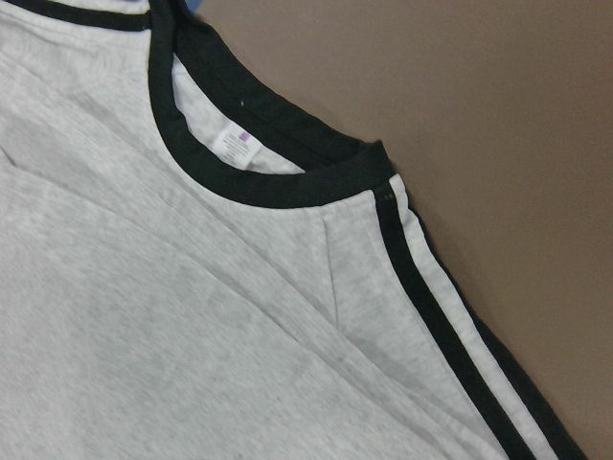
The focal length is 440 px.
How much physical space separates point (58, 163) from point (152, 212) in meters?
0.082

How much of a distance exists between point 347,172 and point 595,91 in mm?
126

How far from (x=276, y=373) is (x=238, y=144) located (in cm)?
13.6

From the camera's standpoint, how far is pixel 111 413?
0.288 m

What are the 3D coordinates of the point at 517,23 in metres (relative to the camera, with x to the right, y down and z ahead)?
(0.106, -0.103, 0.222)

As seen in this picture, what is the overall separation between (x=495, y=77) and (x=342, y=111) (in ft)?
0.263

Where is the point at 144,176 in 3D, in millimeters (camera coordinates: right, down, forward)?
(-104, -33, 281)

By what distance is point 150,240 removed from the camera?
28.0 centimetres

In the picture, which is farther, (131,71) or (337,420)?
(131,71)

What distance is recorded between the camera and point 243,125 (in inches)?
10.31

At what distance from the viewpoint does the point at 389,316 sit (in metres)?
0.238

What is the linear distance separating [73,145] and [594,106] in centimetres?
30.8

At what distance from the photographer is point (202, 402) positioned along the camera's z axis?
10.65 inches

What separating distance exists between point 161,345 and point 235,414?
0.206 feet

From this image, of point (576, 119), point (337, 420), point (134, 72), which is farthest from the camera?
point (134, 72)

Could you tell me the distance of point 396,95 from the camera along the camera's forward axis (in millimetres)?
239

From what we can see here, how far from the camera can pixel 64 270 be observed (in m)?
0.299

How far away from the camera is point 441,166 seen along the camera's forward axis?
0.232 m

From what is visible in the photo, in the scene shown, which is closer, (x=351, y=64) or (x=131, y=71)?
(x=351, y=64)

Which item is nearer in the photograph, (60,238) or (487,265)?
(487,265)

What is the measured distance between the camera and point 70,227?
29.8cm

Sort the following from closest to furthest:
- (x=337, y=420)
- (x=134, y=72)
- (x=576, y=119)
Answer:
(x=576, y=119) → (x=337, y=420) → (x=134, y=72)

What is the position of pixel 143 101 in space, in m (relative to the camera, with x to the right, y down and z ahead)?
(-0.105, -0.081, 0.282)
